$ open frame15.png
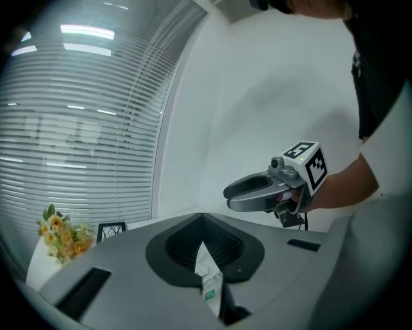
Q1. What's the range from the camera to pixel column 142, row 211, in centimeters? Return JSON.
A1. {"value_cm": 42}

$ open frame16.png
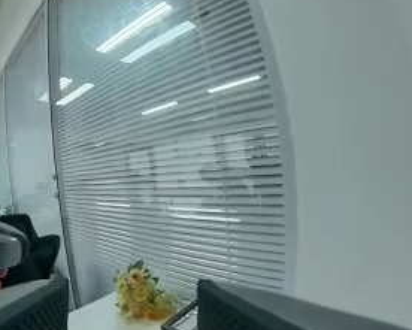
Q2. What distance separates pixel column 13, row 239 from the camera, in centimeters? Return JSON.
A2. {"value_cm": 13}

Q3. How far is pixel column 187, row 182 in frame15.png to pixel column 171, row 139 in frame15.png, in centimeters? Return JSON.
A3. {"value_cm": 26}

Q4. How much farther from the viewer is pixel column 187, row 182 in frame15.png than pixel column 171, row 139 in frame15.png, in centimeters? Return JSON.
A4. {"value_cm": 11}

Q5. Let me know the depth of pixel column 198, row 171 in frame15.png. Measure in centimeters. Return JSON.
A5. {"value_cm": 61}

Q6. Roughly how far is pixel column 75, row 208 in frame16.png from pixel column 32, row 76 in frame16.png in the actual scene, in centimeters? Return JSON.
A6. {"value_cm": 109}

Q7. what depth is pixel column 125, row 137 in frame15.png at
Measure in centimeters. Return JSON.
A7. {"value_cm": 32}

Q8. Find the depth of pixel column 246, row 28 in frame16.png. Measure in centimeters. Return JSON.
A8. {"value_cm": 57}

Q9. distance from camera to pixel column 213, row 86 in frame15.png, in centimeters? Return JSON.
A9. {"value_cm": 55}

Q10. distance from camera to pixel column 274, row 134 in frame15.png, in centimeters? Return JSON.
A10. {"value_cm": 36}

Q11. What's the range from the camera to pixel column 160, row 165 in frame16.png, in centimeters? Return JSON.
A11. {"value_cm": 74}

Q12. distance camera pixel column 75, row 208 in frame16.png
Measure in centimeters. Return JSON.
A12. {"value_cm": 103}

